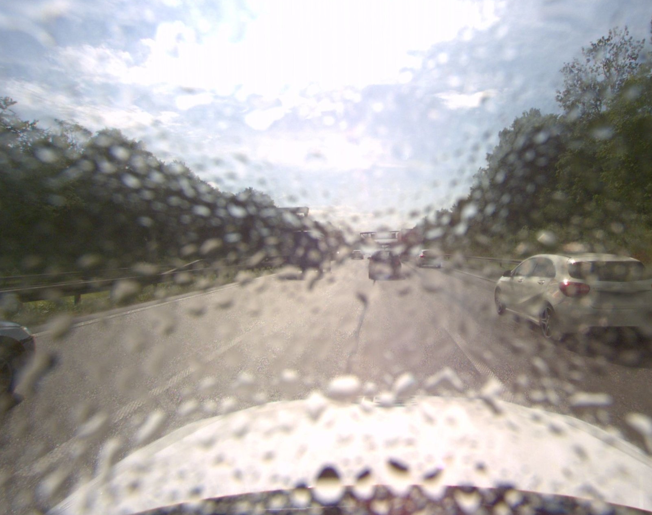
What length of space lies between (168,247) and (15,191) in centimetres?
2527

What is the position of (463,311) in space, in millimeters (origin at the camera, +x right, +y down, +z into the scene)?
(3296, 1280, 9018)

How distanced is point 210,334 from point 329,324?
2235 millimetres

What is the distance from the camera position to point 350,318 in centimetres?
867

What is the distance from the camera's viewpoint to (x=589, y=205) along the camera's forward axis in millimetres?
27849

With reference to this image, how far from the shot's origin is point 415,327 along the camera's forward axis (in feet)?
24.8

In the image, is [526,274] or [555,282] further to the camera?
[526,274]

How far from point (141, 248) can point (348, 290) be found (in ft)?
173

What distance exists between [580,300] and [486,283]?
1204 cm

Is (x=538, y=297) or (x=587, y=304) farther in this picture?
(x=538, y=297)

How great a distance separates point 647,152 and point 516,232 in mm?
21585

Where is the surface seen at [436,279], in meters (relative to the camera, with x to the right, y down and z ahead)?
(5.56, 1.09, 19.07)

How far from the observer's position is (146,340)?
7.31m

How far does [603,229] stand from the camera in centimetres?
2306

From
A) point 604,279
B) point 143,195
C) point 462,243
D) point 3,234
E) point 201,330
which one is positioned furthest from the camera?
point 462,243

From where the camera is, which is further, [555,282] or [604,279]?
[555,282]

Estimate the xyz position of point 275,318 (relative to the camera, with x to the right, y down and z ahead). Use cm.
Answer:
(-106, 134, 908)

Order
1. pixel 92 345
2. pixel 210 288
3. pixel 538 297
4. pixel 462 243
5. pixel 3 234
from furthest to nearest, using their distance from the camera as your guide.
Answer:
pixel 462 243 > pixel 3 234 > pixel 210 288 > pixel 92 345 > pixel 538 297

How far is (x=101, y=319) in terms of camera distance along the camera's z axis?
994cm

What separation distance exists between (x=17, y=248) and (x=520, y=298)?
1851 inches

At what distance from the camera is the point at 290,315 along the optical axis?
31.4 feet

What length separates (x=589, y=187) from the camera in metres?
27.1

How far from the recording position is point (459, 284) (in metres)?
16.1
